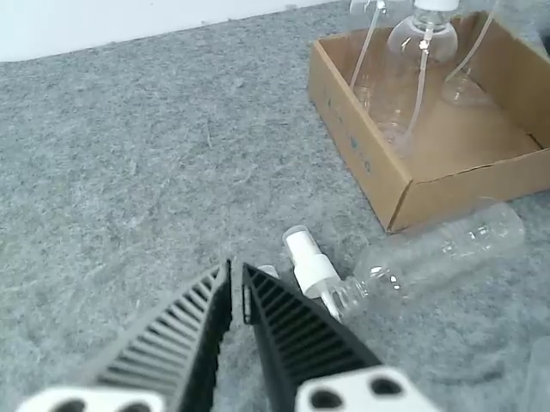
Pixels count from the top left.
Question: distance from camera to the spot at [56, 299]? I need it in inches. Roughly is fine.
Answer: I'd estimate 9 inches.

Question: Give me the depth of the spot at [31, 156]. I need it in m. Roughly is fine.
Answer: I'd say 0.28 meters.

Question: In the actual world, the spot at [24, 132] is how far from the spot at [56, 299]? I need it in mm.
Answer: ~150 millimeters

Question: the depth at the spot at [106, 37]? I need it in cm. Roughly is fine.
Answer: Its depth is about 40 centimeters.

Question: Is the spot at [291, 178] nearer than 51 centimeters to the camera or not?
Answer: yes

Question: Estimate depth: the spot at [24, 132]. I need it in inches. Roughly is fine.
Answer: Roughly 12 inches from the viewpoint.

